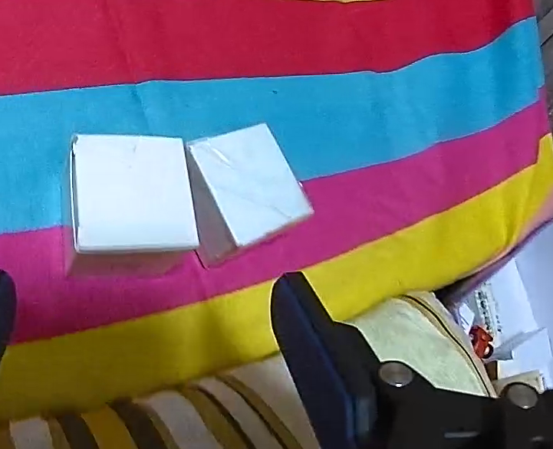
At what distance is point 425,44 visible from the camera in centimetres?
32.9

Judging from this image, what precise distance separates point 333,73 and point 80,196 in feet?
0.642

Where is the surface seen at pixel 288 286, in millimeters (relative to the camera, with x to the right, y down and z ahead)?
(3, 15, 112)

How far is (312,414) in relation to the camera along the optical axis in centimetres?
9.5

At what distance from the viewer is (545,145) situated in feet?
1.243

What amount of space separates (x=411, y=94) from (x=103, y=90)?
206 mm

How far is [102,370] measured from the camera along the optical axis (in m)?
0.157

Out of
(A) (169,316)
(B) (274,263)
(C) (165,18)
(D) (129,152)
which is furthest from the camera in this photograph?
(C) (165,18)

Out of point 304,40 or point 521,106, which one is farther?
point 521,106

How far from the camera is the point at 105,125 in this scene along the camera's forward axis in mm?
192

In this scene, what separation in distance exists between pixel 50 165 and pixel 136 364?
87mm

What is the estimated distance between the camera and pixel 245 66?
248 mm

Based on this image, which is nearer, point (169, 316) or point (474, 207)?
point (169, 316)

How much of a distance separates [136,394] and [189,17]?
0.197 metres

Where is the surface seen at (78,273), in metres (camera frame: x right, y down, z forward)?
(-0.069, 0.019, 0.156)

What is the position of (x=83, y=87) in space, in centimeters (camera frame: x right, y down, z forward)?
(-8.6, -6.2, 19.3)

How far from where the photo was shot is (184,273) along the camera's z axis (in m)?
0.187

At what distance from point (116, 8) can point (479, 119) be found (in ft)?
0.893

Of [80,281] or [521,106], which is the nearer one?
[80,281]

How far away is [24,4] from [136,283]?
15.1cm

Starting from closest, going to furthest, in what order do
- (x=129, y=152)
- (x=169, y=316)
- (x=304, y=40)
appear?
(x=129, y=152) → (x=169, y=316) → (x=304, y=40)

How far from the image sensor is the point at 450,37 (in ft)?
1.113

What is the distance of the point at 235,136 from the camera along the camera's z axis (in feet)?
0.591
